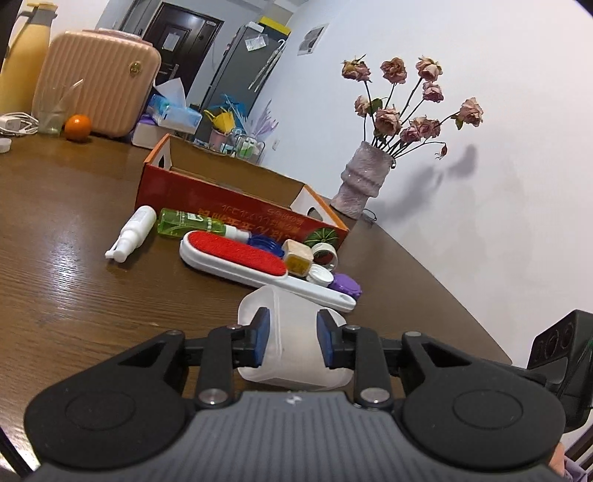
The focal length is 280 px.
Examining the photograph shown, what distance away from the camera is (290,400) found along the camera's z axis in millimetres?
58

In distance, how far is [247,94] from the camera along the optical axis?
282.4cm

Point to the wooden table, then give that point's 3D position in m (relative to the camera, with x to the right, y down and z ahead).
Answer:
[74,282], at (-0.199, 0.031, 0.190)

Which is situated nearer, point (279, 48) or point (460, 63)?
point (460, 63)

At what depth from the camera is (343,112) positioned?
1417mm

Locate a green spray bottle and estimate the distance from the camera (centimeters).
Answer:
(185, 224), 32.4 centimeters

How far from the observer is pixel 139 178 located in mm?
424

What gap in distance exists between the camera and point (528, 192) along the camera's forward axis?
557mm

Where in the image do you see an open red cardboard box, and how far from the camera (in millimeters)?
(230,208), 369 millimeters

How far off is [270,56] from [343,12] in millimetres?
1227

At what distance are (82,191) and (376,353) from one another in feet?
1.35

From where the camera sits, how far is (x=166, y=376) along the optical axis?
0.07m

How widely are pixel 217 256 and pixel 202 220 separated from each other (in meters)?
0.07

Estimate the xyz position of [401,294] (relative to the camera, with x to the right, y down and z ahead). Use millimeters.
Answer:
(215, 96, 530)

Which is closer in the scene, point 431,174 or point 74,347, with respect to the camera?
point 74,347

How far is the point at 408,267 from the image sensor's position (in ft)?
2.36

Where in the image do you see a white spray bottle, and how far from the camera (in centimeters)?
[133,232], 25.8 centimeters

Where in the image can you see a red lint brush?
[237, 256]

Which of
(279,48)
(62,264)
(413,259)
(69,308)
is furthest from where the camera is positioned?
(279,48)

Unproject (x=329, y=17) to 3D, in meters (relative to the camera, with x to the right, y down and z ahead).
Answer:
(0.309, -2.094, 1.862)

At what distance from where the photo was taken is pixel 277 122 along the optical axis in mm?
2182

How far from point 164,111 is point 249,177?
0.26 meters

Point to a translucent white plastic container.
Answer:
[293, 334]
